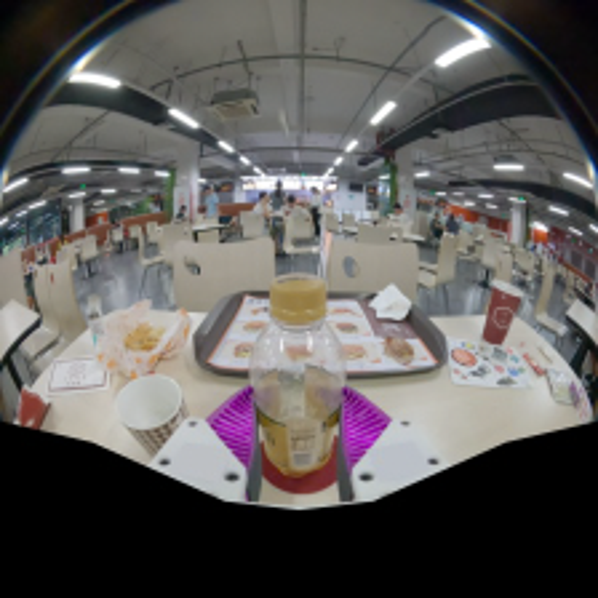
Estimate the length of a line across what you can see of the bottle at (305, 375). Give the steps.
Real span ≈ 4.3 cm
Edges: (252, 375), (343, 375)
Span in pixels = 343 - 252 = 91 px
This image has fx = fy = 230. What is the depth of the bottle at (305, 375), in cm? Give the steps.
Distance = focal length × real span / span in pixels = 230 × 4.3 / 91 = 10.9 cm
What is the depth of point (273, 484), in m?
0.157
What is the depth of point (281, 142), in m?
5.878
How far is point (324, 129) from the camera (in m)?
5.012
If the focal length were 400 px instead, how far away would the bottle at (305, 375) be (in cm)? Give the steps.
Distance = focal length × real span / span in pixels = 400 × 4.3 / 91 = 18.9 cm
